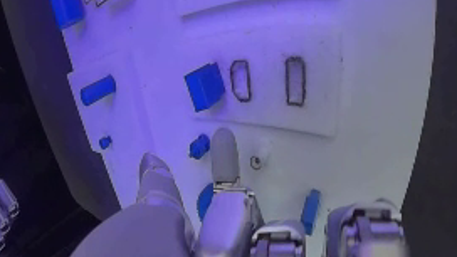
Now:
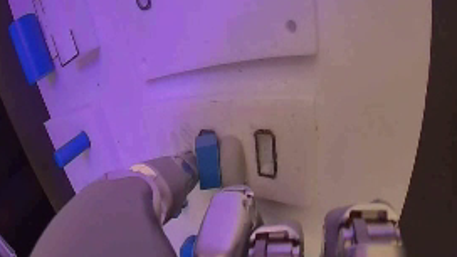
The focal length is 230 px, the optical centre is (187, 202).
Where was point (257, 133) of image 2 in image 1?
[288, 61]
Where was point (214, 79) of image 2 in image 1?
[249, 13]
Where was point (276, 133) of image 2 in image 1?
[306, 60]
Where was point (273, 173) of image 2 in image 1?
[301, 101]
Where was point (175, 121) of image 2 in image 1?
[209, 54]
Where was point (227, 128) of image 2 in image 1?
[259, 58]
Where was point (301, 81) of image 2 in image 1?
[328, 15]
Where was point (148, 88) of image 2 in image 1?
[184, 24]
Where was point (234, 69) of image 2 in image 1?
[269, 4]
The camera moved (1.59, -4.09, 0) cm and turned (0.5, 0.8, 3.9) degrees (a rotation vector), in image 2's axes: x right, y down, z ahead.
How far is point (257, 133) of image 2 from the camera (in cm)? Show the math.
Match in image 1: (288, 61)
Lens distortion: too large to triangulate
Estimated depth ≈ 12.4 cm
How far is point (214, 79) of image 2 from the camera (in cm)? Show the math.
Match in image 1: (249, 13)
Lens distortion: too large to triangulate
Estimated depth ≈ 12.7 cm
